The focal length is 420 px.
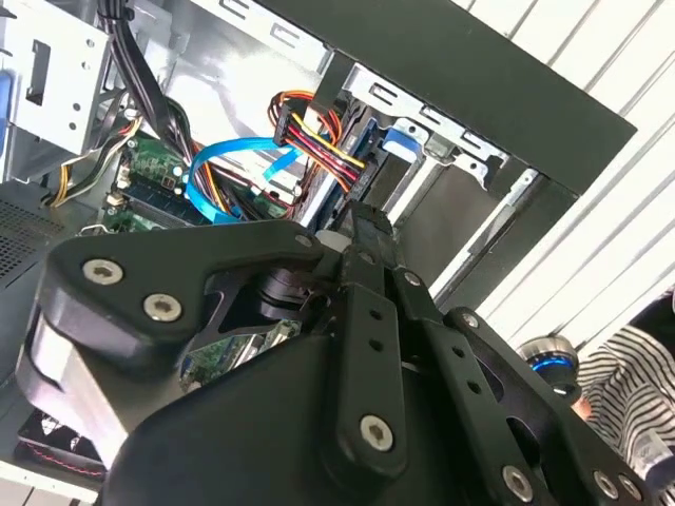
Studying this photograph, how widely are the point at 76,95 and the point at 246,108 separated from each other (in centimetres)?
17.3

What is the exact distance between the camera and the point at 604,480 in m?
0.078

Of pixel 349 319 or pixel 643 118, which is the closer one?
pixel 349 319

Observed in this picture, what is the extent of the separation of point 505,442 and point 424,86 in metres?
0.142

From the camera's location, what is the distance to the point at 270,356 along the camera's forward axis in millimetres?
77

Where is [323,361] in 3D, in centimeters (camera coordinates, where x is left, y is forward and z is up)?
(0.2, 8.2, -2.2)

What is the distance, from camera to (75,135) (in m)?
0.198

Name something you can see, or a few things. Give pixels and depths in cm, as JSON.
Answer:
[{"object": "striped sleeve", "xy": [634, 368], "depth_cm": 61.9}]

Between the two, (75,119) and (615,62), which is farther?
(615,62)

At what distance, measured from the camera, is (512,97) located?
0.566ft

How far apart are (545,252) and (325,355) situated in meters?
0.390

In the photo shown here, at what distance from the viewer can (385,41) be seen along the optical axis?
0.537 ft

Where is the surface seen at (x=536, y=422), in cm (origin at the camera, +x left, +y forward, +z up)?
(-4.6, 9.5, -3.9)

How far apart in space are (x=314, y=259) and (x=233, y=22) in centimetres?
11.3

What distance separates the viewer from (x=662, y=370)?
0.586 meters

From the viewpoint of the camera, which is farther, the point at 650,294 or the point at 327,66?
the point at 650,294

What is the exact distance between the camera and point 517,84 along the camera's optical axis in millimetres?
170

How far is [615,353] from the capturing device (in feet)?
2.170
